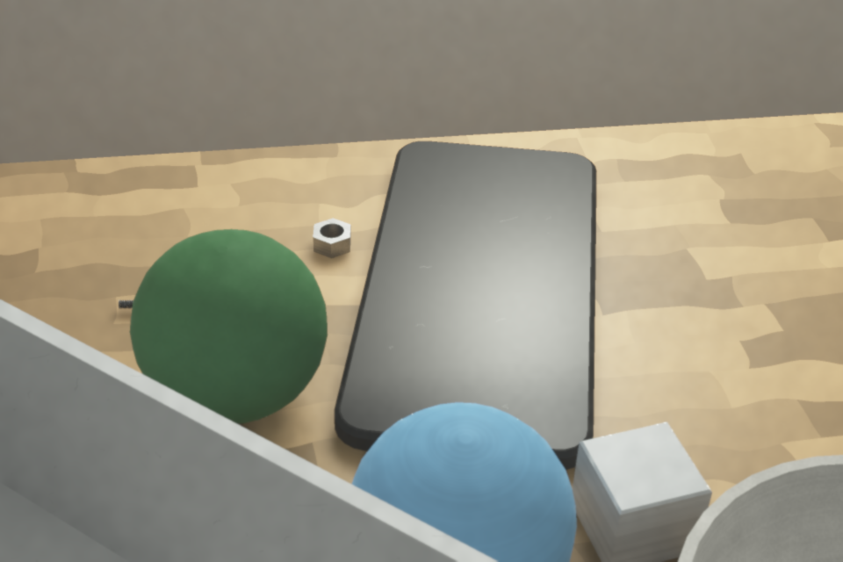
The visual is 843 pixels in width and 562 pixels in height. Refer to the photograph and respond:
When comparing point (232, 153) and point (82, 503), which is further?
point (232, 153)

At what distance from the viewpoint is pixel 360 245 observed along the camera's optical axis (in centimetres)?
43.0

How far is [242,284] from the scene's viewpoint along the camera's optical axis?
1.076 ft

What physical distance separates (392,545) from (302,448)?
0.381 feet

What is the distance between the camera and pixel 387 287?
399 millimetres

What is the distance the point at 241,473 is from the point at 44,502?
95 mm

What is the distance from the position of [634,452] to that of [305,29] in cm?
49.6

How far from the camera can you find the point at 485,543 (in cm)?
27.1

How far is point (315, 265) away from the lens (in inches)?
16.55

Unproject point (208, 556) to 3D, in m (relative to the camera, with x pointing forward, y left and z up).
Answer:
(0.290, 0.051, -0.066)

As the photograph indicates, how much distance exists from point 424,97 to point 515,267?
408 mm

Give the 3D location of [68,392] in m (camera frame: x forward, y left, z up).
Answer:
(0.285, 0.083, -0.026)

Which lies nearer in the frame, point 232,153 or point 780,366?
point 780,366

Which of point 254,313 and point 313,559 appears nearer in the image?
point 313,559

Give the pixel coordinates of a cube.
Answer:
(638,494)

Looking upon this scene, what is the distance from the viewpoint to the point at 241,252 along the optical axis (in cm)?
33.4

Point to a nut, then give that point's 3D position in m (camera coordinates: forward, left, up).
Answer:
(332, 238), at (0.421, 0.031, 0.015)

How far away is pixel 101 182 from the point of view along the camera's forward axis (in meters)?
0.46

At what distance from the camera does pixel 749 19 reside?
0.80 m
